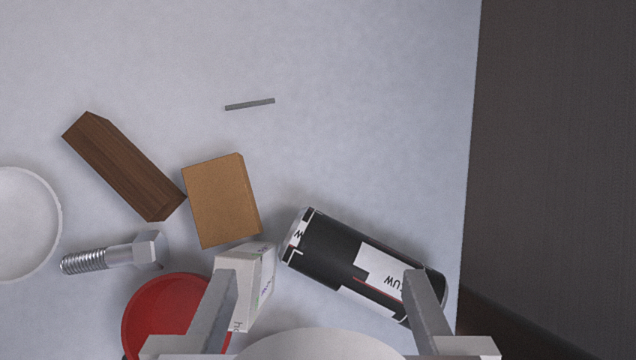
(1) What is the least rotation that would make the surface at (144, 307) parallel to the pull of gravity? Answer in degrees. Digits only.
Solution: 13
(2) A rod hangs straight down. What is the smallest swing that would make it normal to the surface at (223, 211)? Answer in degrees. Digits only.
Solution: 0
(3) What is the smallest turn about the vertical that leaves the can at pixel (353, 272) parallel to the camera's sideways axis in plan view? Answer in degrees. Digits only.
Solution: 27
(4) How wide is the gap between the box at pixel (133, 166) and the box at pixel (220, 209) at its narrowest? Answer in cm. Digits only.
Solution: 0.8
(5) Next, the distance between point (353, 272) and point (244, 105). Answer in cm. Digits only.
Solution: 18.3
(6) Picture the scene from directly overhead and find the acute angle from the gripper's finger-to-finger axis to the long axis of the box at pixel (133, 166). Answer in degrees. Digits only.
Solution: 43
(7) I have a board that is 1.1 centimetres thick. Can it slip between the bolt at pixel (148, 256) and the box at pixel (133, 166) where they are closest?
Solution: Nope
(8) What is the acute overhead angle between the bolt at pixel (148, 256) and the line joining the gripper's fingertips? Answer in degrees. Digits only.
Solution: 9
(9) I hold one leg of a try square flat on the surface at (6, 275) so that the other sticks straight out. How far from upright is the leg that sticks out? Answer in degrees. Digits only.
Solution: 52
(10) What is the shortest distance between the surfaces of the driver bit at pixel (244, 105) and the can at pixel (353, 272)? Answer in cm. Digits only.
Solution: 10.5
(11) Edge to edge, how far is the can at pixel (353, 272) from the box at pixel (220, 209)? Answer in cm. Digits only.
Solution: 2.4
